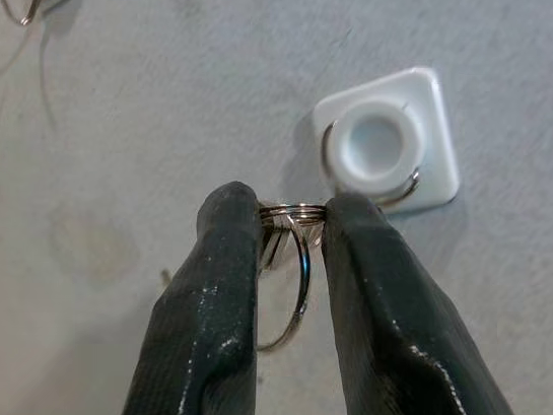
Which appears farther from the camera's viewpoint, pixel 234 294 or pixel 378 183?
pixel 378 183

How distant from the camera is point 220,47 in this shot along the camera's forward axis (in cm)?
16.6

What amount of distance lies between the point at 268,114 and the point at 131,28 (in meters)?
0.088

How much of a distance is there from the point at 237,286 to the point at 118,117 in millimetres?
163

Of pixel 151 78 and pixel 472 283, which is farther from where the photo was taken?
pixel 151 78

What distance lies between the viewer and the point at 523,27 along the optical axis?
0.113 metres

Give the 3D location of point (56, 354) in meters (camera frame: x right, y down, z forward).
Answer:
(-0.125, 0.083, 0.234)

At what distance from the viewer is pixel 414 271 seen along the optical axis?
0.068 meters

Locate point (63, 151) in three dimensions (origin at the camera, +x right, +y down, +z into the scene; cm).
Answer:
(-11.6, -3.1, 22.1)

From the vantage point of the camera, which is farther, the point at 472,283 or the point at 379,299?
the point at 472,283

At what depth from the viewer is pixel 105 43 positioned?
7.85 inches

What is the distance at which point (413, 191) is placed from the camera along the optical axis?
5.00 inches

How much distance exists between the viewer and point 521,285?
122mm

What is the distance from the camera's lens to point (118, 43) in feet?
0.641

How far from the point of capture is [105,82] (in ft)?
0.662

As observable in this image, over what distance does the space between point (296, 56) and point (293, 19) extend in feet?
0.044

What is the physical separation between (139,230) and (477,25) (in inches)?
6.36
